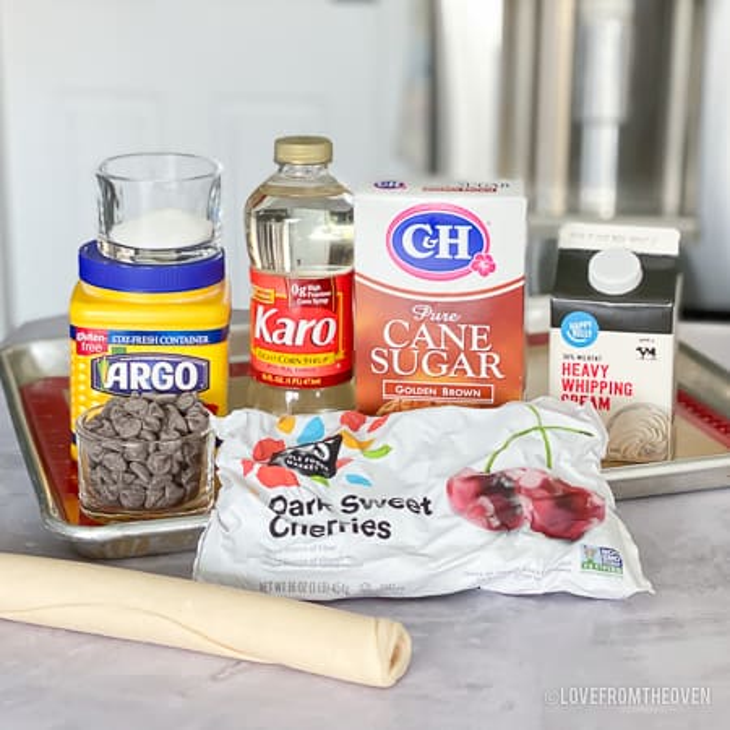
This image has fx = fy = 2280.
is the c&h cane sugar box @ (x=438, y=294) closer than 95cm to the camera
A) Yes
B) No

B

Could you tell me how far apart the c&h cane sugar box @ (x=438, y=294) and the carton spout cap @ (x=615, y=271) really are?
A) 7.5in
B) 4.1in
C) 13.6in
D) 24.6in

B

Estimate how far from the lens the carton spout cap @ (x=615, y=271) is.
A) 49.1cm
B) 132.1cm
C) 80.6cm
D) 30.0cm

B

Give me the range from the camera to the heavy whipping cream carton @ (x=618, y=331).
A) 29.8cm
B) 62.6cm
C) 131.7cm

C

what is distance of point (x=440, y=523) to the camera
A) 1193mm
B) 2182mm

A

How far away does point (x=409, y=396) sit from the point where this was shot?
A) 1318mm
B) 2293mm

A

